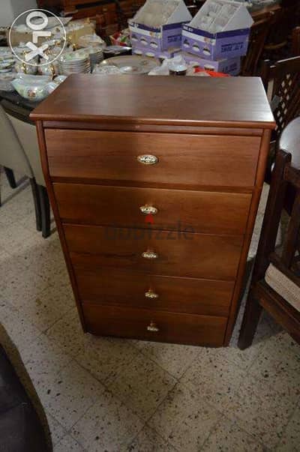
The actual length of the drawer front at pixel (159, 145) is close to 0.75 m.
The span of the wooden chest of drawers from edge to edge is 0.80 m.
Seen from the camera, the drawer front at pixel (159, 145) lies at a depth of 1.68 m.
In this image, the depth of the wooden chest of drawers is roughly 1.82 m.
